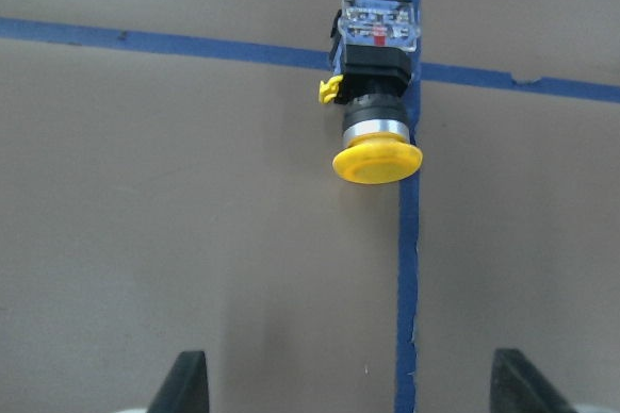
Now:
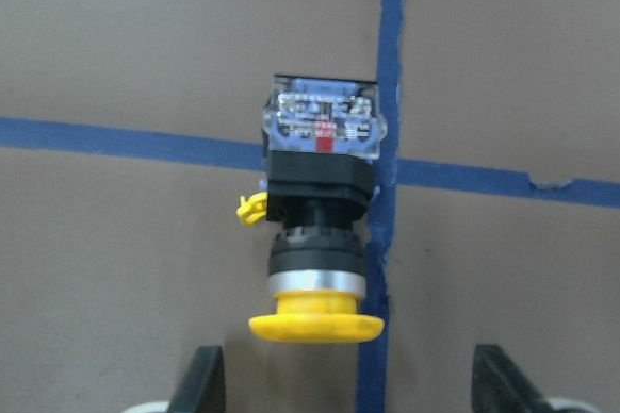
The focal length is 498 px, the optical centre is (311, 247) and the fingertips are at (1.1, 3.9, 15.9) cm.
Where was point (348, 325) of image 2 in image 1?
[404, 150]
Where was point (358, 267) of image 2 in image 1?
[405, 121]
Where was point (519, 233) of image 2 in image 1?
[505, 114]
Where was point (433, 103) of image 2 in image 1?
[443, 23]
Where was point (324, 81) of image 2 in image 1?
[376, 0]
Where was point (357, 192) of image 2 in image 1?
[402, 73]
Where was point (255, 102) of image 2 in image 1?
[319, 22]
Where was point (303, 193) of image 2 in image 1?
[368, 72]
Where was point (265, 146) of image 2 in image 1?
[334, 48]
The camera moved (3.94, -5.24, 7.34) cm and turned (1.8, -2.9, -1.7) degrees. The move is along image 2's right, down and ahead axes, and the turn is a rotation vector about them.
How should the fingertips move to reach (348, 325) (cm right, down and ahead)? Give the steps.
Match in image 1: (404, 150)
Lens distortion: small
Corrected for the turn = (404, 150) rotated by (-1.8, 2.9, 1.7) degrees = (432, 168)
Parallax in y = 168 - 325 = -157 px
Pixels from centre = 168 - 247 = -79 px
Depth = (focal length · move down - pixels from centre · move ahead) / parallax = (498 · (-5.24) - (-79) · 7.34) / (-157) = (-2609.52 - (-579.86)) / (-157) = -2029.66 / (-157) = 12.9 cm
Right of the camera = (x - centre x) · depth / focal length = (348 - 311) · 12.9 / 498 = 1.0 cm
Down from the camera = (y - centre y) · depth / focal length = (325 - 247) · 12.9 / 498 = 2.0 cm
From the fingertips = (right, down, depth) - fingertips = (1.0, 2.0, 12.9) - (1.1, 3.9, 15.9) = (-0.1, -1.9, -3.0) cm
If I closed now, would that point be between the fingertips? no
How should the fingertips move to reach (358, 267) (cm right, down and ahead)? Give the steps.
Match in image 1: (405, 121)
Lens distortion: small
Corrected for the turn = (405, 121) rotated by (-1.8, 2.9, 1.7) degrees = (434, 139)
Parallax in y = 139 - 267 = -128 px
Pixels from centre = 139 - 247 = -108 px
Depth = (focal length · move down - pixels from centre · move ahead) / parallax = (498 · (-5.24) - (-108) · 7.34) / (-128) = (-2609.52 - (-792.72)) / (-128) = -1816.8 / (-128) = 14.2 cm
Right of the camera = (x - centre x) · depth / focal length = (358 - 311) · 14.2 / 498 = 1.3 cm
Down from the camera = (y - centre y) · depth / focal length = (267 - 247) · 14.2 / 498 = 0.6 cm
From the fingertips = (right, down, depth) - fingertips = (1.3, 0.6, 14.2) - (1.1, 3.9, 15.9) = (0.2, -3.3, -1.7) cm
If I closed now, would that point be between the fingertips? no
